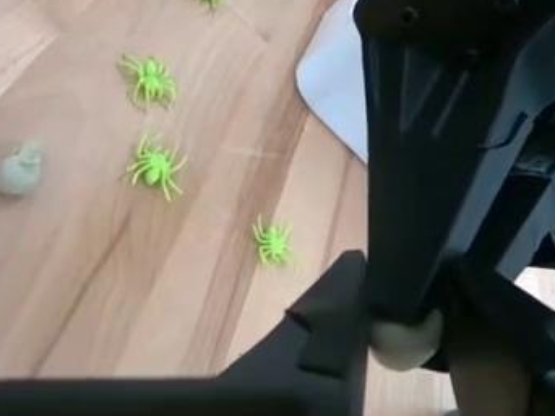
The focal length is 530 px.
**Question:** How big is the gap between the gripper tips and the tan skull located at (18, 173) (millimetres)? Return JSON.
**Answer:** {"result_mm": 164}

